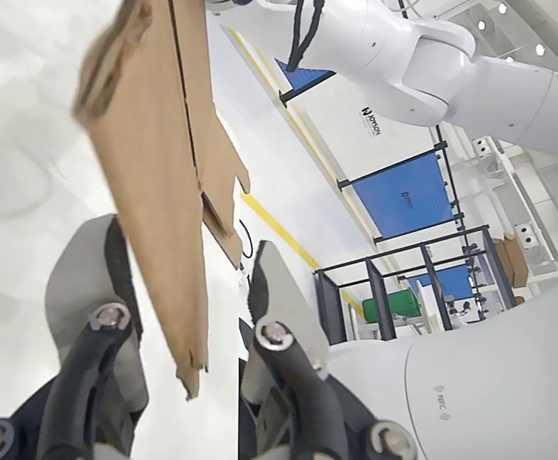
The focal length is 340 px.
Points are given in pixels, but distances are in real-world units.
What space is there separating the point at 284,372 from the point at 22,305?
209mm

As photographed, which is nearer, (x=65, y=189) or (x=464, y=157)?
(x=65, y=189)

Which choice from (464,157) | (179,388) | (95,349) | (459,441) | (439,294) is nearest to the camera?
(95,349)

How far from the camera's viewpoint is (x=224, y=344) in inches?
16.45

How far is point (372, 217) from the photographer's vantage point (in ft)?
14.312

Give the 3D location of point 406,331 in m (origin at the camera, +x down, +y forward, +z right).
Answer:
(0.802, 2.914, 0.990)

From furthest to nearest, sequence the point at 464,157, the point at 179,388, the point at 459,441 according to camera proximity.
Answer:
the point at 464,157, the point at 459,441, the point at 179,388

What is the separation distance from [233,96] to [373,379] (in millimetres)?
2299

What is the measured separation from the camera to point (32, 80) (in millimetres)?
262

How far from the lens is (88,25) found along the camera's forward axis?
0.354m

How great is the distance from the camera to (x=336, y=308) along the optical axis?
2620 millimetres

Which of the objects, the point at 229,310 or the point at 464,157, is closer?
the point at 229,310

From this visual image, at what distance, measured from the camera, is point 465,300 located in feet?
10.639

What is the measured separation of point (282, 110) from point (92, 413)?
3.436m

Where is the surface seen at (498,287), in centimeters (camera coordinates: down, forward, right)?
(31.8, 212.3, 118.9)

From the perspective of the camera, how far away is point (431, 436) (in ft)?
1.393

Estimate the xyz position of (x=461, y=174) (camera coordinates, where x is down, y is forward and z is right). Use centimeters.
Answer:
(-68.2, 480.7, 221.6)

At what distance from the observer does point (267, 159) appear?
260.9cm

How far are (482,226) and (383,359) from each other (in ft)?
6.492

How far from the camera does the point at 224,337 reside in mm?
422

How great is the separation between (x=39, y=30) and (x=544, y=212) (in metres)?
5.355

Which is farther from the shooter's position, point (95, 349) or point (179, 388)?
point (179, 388)

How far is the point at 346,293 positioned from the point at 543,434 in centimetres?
265.2
